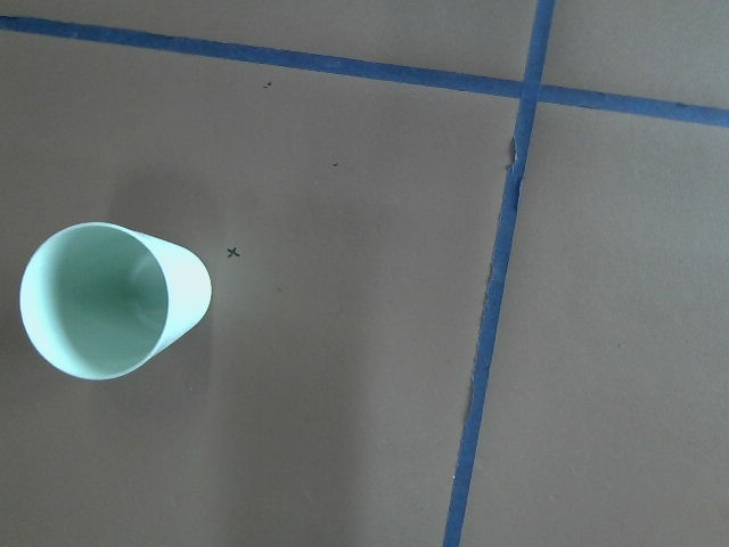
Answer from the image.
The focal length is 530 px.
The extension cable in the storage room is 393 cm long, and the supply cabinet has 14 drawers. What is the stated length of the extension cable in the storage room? 393 cm
From where this photo was taken, how far away is point (271, 124), in metres? Number only. 0.325
What's the depth of point (193, 302) in this frame, in metres? Number only. 0.291
Give me the depth of the green cup seen at (113, 299). (Unit: metres) Number only. 0.321
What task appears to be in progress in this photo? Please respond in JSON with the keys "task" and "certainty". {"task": "possibly approaching or manipulating a cup on a flat surface", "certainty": "low"}
Give the depth of point (310, 190) relative to the camera. (Unit: metres) Number only. 0.325
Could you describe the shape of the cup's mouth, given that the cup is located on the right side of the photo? The cup is in fact on the left side of the photo, and its mouth is round.
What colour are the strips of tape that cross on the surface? The strips of tape are blue.
